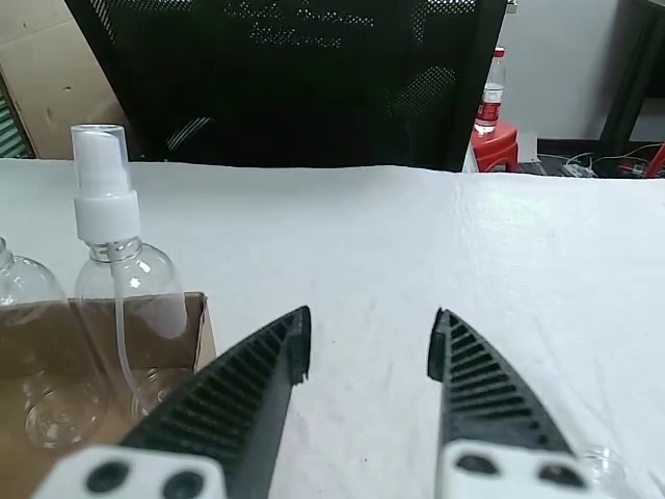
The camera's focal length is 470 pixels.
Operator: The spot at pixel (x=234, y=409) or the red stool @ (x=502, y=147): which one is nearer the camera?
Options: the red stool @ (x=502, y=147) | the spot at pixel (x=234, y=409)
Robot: the spot at pixel (x=234, y=409)
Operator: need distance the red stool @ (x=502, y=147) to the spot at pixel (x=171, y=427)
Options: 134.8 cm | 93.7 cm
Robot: 134.8 cm
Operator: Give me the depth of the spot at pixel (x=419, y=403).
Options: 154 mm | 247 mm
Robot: 247 mm
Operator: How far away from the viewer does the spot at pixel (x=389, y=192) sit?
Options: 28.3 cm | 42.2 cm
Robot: 42.2 cm
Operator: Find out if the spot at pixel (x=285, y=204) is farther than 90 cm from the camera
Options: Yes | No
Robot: No
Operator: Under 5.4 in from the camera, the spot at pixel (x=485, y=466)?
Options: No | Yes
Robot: Yes
